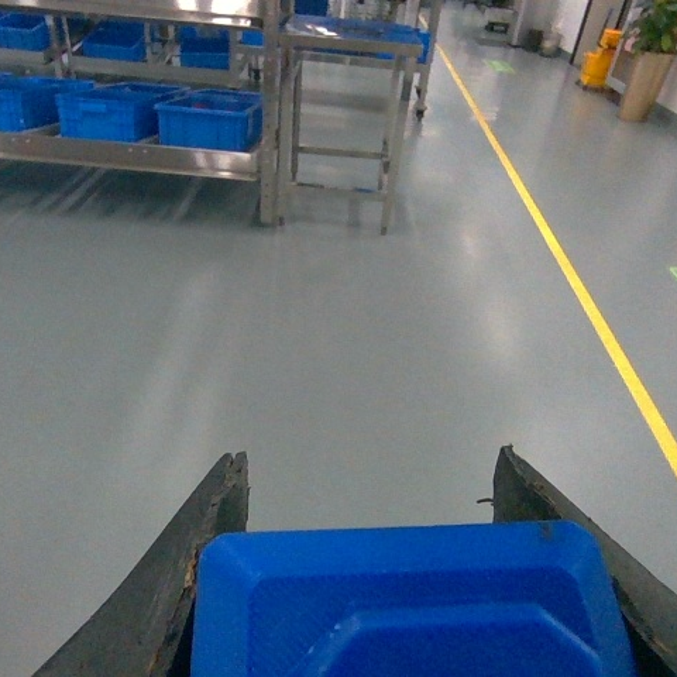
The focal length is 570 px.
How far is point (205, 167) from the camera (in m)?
2.255
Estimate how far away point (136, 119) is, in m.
2.254
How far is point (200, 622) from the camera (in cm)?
6.6
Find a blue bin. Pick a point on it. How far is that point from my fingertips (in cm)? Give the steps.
Where the fingertips would meet: pixel (371, 482), depth ~ 10.0 cm
Blue bin: pixel (476, 600), depth ~ 6.2 cm
Forward = object depth - fingertip depth = 6.2 - 10.0 = -3.8 cm
Right of the fingertips ~ 0.8 cm
Down from the fingertips ~ 0.4 cm
Distance = sqrt(forward**2 + right**2 + down**2) = sqrt((-3.8)**2 + 0.8**2 + 0.4**2) = 3.9 cm
